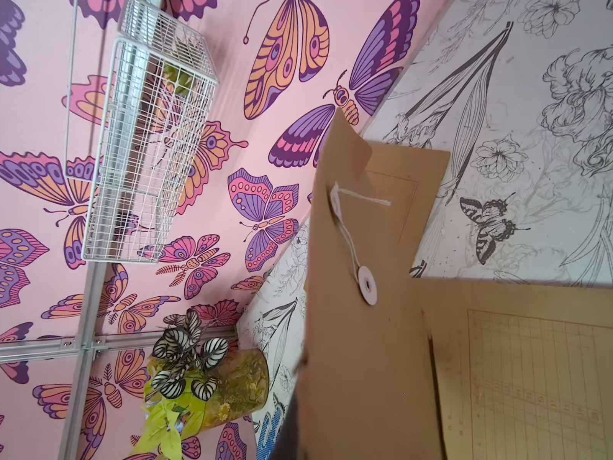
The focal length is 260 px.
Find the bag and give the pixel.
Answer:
(353, 338)

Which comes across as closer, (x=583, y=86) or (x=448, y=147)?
(x=583, y=86)

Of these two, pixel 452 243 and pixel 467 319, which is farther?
pixel 452 243

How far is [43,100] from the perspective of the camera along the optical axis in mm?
369

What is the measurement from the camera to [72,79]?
0.364 m

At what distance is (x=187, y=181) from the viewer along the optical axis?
517 mm

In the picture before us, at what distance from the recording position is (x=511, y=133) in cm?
32.5

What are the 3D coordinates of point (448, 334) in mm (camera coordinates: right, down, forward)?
(199, 136, 355)

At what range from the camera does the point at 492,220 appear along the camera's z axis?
331 millimetres

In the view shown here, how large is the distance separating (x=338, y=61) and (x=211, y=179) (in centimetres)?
31.8

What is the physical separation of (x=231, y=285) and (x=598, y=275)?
2.489 feet

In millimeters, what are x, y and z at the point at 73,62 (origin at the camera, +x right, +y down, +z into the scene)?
(-309, -208, 353)

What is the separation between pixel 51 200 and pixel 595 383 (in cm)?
77.4

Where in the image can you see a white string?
(347, 234)

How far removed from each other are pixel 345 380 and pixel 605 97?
0.397 metres

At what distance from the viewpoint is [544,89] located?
304mm

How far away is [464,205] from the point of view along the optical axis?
0.361m

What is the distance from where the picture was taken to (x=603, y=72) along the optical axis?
264mm

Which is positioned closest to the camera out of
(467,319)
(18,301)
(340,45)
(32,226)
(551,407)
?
(551,407)
